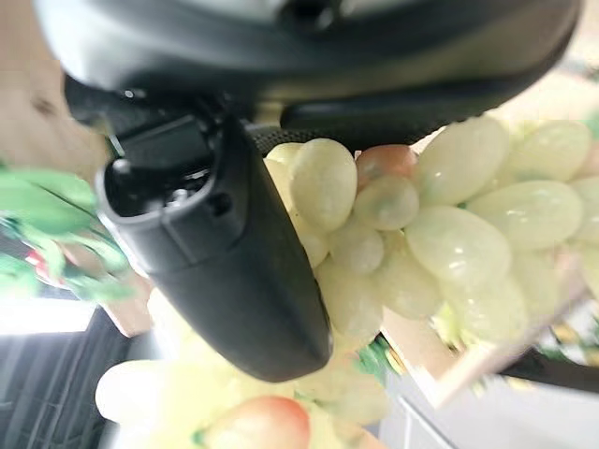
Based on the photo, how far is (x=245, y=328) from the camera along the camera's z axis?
0.217 ft

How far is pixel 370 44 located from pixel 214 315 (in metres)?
0.060

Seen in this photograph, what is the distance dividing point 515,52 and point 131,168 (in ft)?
0.238

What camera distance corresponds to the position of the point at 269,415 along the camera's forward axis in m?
0.078

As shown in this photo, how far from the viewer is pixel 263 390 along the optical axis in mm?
84

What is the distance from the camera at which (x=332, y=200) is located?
7.7 centimetres

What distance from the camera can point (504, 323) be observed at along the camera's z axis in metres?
0.087

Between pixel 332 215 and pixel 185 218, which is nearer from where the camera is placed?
pixel 185 218

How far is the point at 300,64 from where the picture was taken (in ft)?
0.145

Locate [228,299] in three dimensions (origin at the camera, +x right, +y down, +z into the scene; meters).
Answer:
(-0.016, 0.015, 0.061)

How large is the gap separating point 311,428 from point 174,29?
0.104 metres

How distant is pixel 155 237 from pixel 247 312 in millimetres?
26

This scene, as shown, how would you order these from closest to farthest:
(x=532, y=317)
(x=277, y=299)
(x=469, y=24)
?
(x=469, y=24) → (x=277, y=299) → (x=532, y=317)

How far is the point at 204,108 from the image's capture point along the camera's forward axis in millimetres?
52

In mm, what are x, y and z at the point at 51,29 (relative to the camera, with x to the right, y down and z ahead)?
(-37, -30, 41)

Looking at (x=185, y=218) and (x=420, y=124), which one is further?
(x=420, y=124)

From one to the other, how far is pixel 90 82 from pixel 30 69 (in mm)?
151

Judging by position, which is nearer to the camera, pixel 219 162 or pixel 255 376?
pixel 219 162

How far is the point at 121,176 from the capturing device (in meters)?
0.054

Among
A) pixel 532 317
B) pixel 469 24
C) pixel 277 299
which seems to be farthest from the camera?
pixel 532 317

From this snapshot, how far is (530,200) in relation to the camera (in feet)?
0.278

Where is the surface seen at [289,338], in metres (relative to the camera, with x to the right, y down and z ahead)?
(-0.002, 0.027, 0.070)
